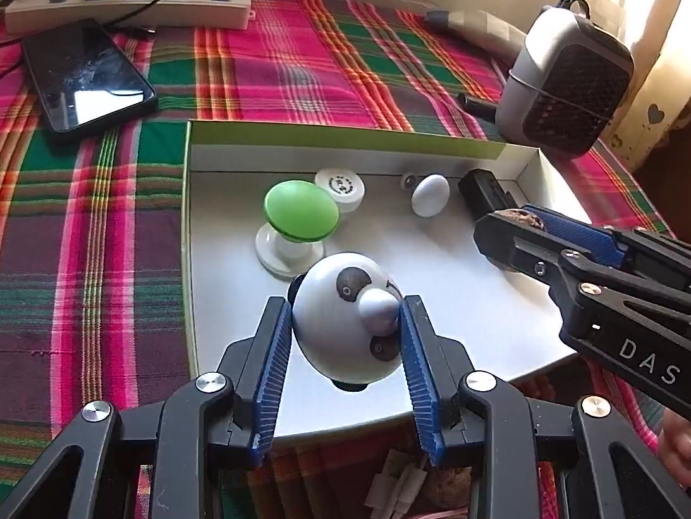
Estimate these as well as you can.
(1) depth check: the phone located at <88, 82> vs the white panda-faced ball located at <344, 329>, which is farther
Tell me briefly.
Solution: The phone is further.
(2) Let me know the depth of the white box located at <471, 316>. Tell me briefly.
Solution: It's 19.1 cm away.
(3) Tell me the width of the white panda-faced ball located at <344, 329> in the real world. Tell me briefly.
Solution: roughly 3.6 cm
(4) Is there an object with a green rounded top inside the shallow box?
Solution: Yes, there is.
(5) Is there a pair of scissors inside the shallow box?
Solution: No, there are no scissors visible in the box.
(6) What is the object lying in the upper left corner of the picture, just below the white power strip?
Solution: A black phone
